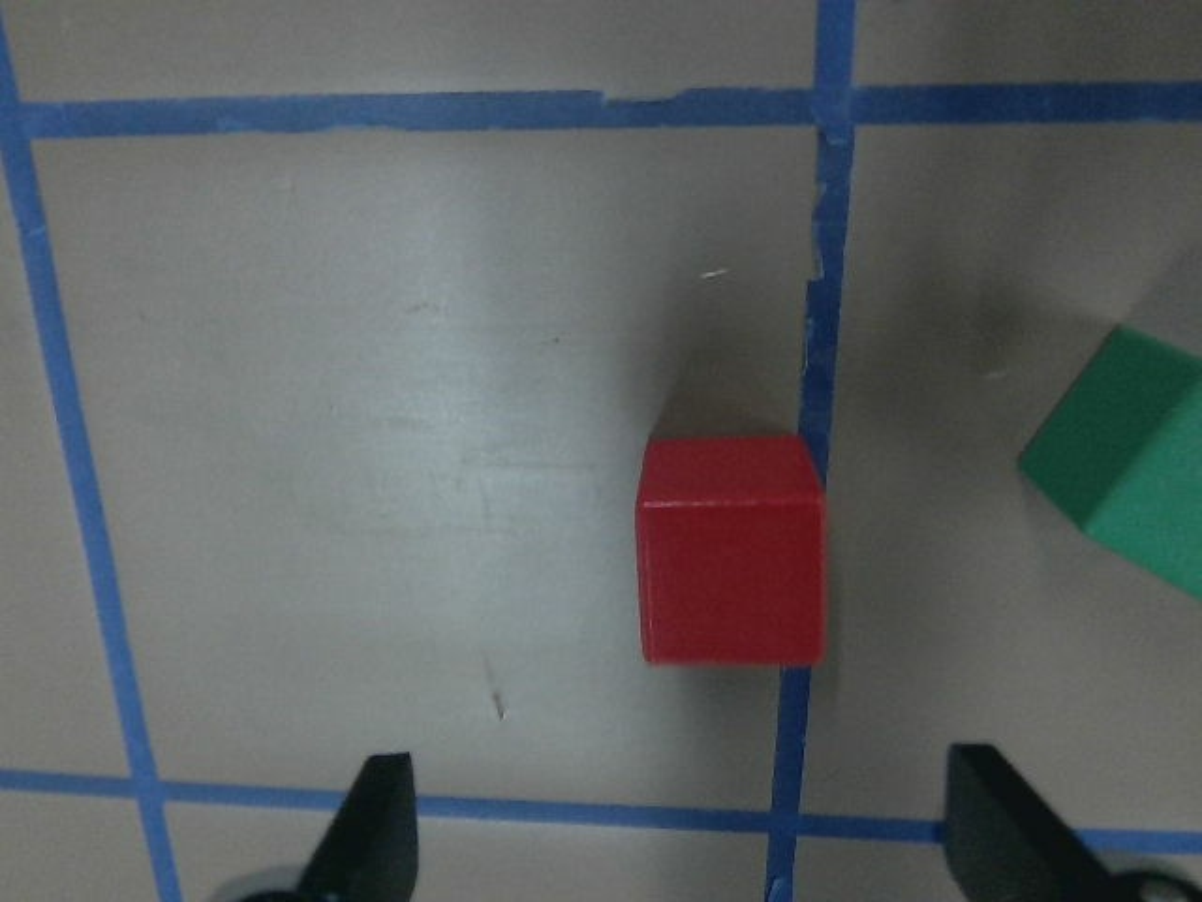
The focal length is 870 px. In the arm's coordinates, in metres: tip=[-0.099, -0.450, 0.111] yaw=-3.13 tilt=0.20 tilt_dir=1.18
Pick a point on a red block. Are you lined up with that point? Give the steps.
Red block: at (733, 508)
Spot straight below the gripper: (675, 597)
Offset right in the picture ≈ 0.014 m
Offset up in the picture ≈ 0.024 m
Picture right, in the arm's axes = (cos(yaw), sin(yaw)) = (cos(-3.13), sin(-3.13)) = (-1.000, -0.012)
Picture up, in the arm's axes = (-sin(yaw), cos(yaw)) = (0.012, -1.000)
Move = offset right * picture right + offset up * picture up = 0.014 * (-1.000, -0.012) + 0.024 * (0.012, -1.000) = (-0.014, -0.024) m
New position = tip + move = (-0.099, -0.450) + (-0.014, -0.024) = (-0.113, -0.474) m
Distance to move = sqrt((-0.014)^2 + (-0.024)^2) = 0.028 m
Lined up (within 0.02 m)? 0.028 >= 0.02, so no
